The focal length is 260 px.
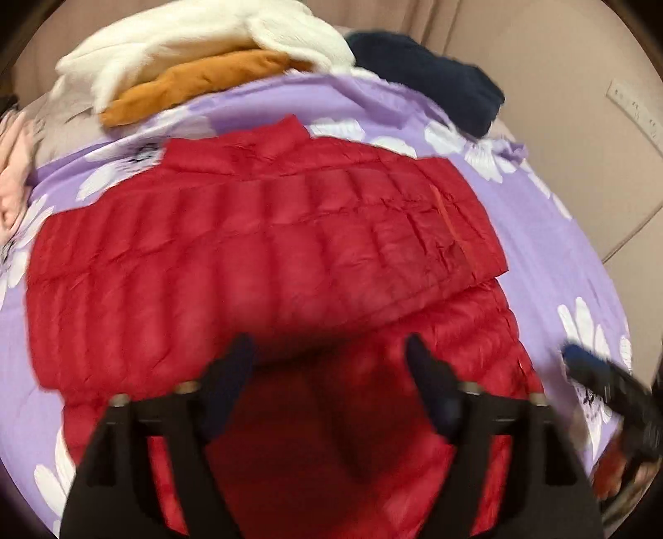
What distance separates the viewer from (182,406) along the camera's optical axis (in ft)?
0.209

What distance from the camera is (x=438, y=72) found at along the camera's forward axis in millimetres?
380

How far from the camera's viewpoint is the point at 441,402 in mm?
71

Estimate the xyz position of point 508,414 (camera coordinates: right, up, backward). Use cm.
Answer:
(5.5, -4.5, -5.7)

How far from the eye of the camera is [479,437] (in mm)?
51

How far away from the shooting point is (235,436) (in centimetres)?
11.8

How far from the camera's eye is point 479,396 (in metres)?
0.067

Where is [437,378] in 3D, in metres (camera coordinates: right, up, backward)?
(0.038, -0.039, -0.082)

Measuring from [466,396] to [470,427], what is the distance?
0.54 inches

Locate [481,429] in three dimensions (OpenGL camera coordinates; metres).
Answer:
(0.042, -0.045, -0.054)

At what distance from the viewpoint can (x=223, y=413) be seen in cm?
7.4

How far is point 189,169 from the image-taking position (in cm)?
24.8

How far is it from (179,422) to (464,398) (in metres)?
0.090

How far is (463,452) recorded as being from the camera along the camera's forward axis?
0.157ft
